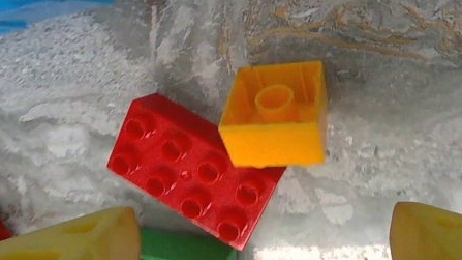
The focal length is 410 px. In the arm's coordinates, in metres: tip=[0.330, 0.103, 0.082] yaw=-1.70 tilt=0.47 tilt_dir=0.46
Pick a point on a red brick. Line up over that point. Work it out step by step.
Red brick: at (196, 168)
Going straight down, the gripper lands at: (297, 174)
Gap right in the picture ≈ -0.038 m
Gap up in the picture ≈ -0.002 m
Picture right, in the arm's axes = (cos(yaw), sin(yaw)) = (cos(-1.70), sin(-1.70)) = (-0.129, -0.992)
Picture up, in the arm's axes = (-sin(yaw), cos(yaw)) = (0.992, -0.129)
Move = gap right × picture right + gap up × picture up = -0.038 × (-0.129, -0.992) + (-0.002) × (0.992, -0.129) = (0.003, 0.038) m
Target = tip + move = (0.330, 0.103) + (0.003, 0.038) = (0.333, 0.141) m
Distance to move = √(0.003² + 0.038²) = 0.038 m
Lined up before the move (within 0.02 m)? 0.038 ≥ 0.02, so no
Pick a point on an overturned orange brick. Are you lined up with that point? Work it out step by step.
Overturned orange brick: at (275, 113)
Going straight down, the gripper lands at: (297, 174)
Gap right in the picture ≈ -0.007 m
Gap up in the picture ≈ 0.020 m
Picture right, in the arm's axes = (cos(yaw), sin(yaw)) = (cos(-1.70), sin(-1.70)) = (-0.129, -0.992)
Picture up, in the arm's axes = (-sin(yaw), cos(yaw)) = (0.992, -0.129)
Move = gap right × picture right + gap up × picture up = -0.007 × (-0.129, -0.992) + 0.020 × (0.992, -0.129) = (0.021, 0.004) m
Target = tip + move = (0.330, 0.103) + (0.021, 0.004) = (0.351, 0.107) m
Distance to move = √(0.021² + 0.004²) = 0.021 m
Lined up (within 0.02 m)? 0.021 ≥ 0.02, so no
